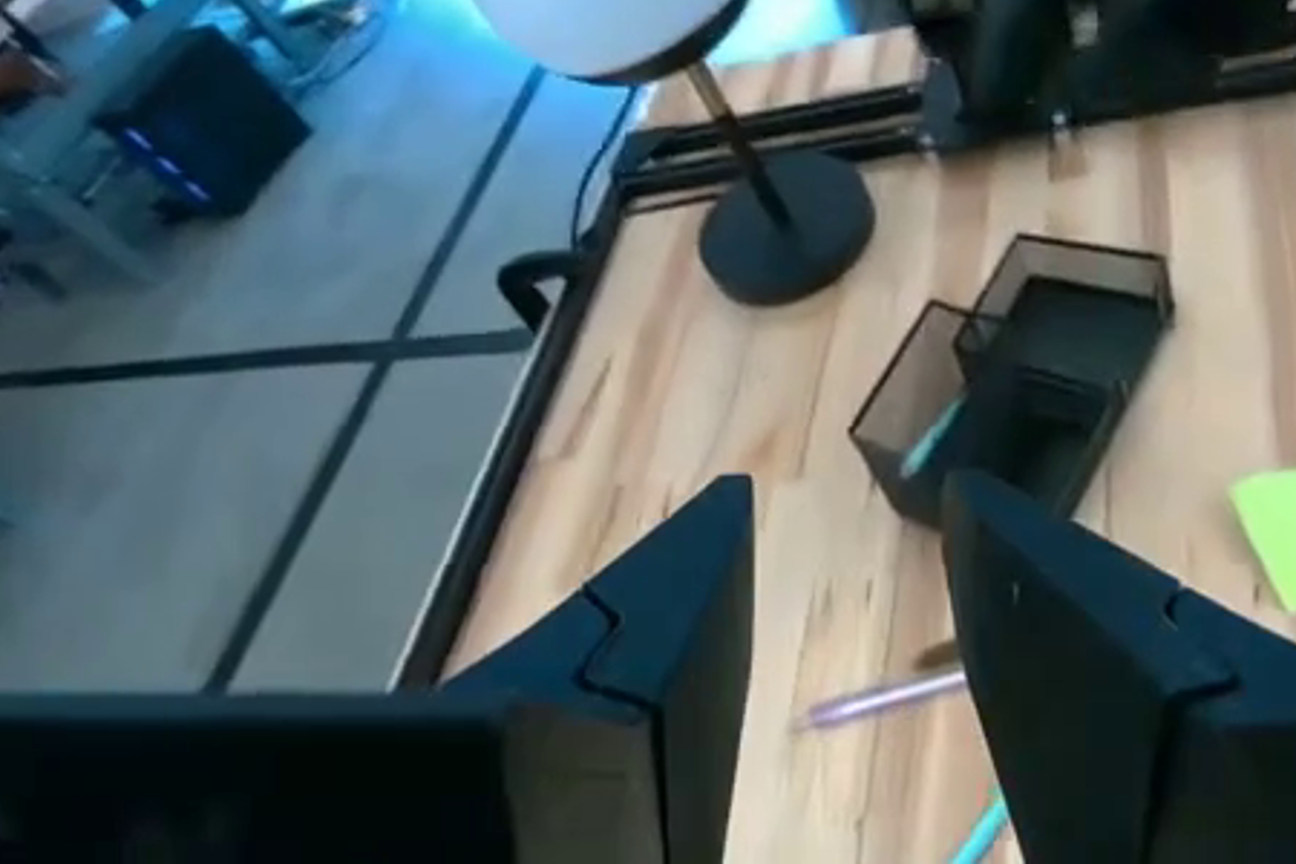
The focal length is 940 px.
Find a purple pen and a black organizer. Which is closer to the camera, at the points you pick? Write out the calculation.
Purple pen: pixel (862, 704), depth ≈ 53.5 cm
Black organizer: pixel (1003, 390), depth ≈ 60.1 cm
Depths: 53.5 < 60.1
Closer to the camera: purple pen
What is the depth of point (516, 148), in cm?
286.5
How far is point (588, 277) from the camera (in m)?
0.86
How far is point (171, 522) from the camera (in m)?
2.33
